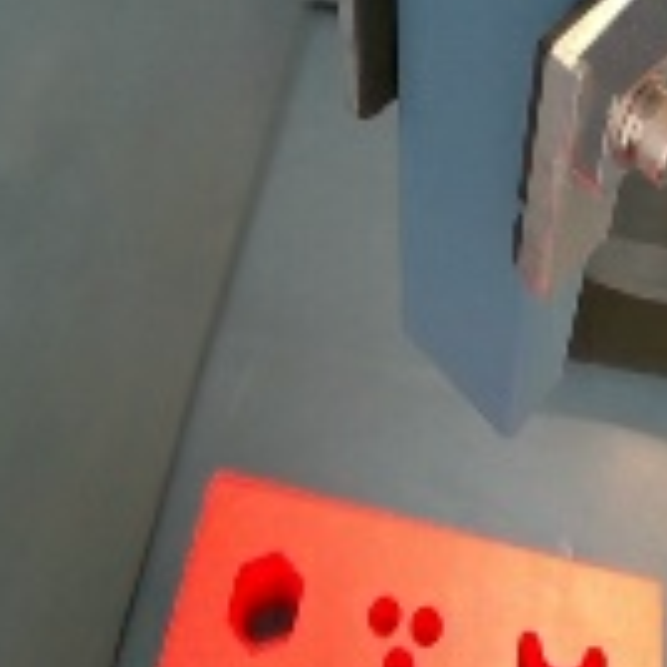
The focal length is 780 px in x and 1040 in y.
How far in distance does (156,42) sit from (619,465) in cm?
35.4

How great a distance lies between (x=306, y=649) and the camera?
0.37 m

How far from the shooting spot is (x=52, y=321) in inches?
16.79

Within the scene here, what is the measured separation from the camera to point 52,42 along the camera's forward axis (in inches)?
17.99

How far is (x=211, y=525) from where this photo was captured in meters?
0.40

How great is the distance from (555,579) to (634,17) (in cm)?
30.6

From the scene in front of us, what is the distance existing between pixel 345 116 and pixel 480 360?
1.413ft

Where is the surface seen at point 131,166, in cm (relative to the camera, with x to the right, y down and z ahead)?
(-12.0, -7.5, 48.1)

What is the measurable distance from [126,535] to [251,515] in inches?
3.13

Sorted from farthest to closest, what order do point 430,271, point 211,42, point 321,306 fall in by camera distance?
point 211,42
point 321,306
point 430,271

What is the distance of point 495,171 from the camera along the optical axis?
15.0 cm

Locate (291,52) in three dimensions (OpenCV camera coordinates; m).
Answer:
(-0.032, -0.165, 0.613)

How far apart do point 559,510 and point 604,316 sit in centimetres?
9.1

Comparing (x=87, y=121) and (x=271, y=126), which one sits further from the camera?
(x=271, y=126)

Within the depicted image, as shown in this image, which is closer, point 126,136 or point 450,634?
point 450,634

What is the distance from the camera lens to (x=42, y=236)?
43.0 centimetres

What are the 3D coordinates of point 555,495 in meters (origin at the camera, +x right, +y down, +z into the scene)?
(0.130, 0.071, 0.449)

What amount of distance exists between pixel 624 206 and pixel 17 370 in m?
0.38

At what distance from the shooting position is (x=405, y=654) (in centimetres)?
36.7

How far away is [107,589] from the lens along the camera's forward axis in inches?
16.56

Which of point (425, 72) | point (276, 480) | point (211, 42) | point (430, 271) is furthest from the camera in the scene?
point (211, 42)

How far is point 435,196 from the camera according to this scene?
169 mm

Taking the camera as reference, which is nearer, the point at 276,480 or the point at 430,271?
the point at 430,271
